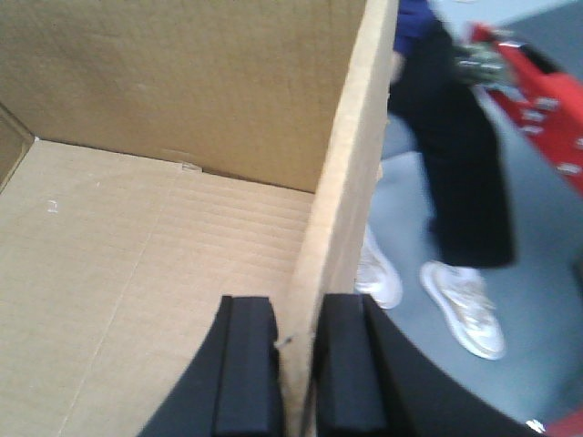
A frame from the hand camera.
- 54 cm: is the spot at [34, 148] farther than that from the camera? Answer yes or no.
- no
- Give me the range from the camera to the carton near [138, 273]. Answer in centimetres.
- around 31.1 cm
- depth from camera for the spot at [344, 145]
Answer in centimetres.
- around 11.2 cm
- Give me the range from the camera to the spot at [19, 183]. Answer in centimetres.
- around 36.3 cm
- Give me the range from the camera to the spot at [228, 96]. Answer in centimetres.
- around 26.3 cm
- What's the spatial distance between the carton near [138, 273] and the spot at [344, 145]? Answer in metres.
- around 0.240 m
